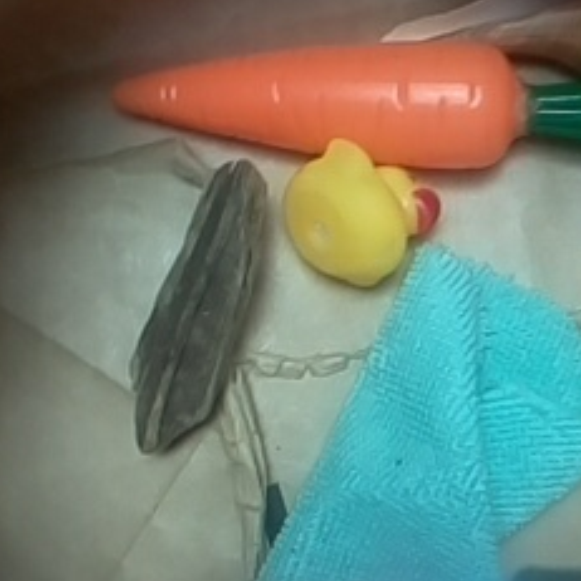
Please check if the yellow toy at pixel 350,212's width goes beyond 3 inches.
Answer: No
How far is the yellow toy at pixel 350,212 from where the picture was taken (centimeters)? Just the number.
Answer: 18.1
